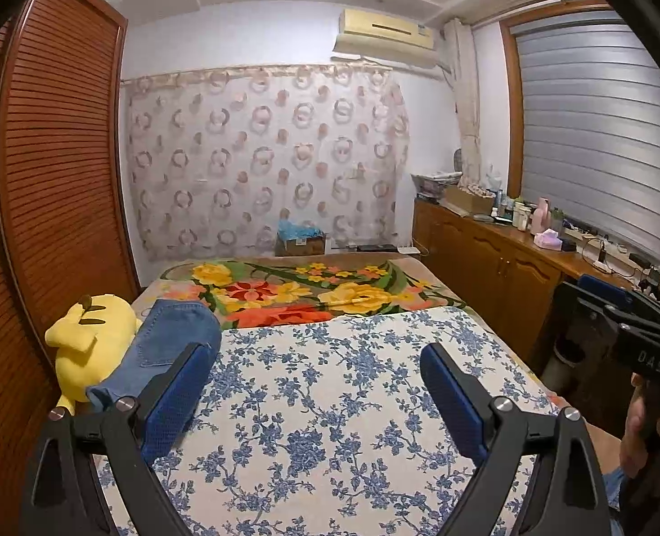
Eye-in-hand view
I need to know which of point (306, 312) and the blue-flowered bedspread @ (321, 420) is farther from the camera. Point (306, 312)
Point (410, 370) — depth? About 15.9in
What's the distance from my viewpoint to point (130, 216)? About 69.7in
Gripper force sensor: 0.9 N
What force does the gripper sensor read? The gripper force sensor reads 0.9 N.
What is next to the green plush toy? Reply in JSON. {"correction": "the plush toy is yellow, not green", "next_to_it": "blue denim"}
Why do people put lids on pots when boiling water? A lid traps heat and steam, so the water boils faster and uses less energy.
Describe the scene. This is a bedroom with a large bed covered in floral fabrics, with a yellow plush toy and some denim on its left side. Wooden louvred doors stand on the left, and a long wooden cabinet topped with assorted items runs under the window on the right. Dark gripper jaws with blue pads show in the foreground, and an air conditioner hangs high on the back wall.
What depth does the camera see point (347, 469) at? About 9.9in
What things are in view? Bed, plush toy, denim, wooden cabinet, curtain, air conditioner, window blind, gripper jaws
